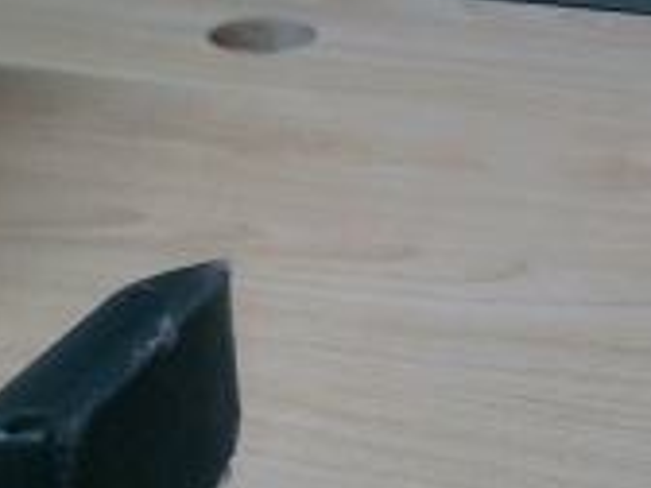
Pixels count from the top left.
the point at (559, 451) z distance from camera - 7.0 in
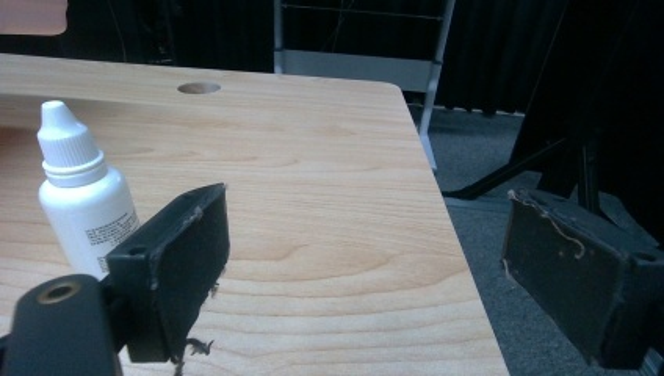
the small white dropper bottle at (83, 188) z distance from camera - 5.2 in
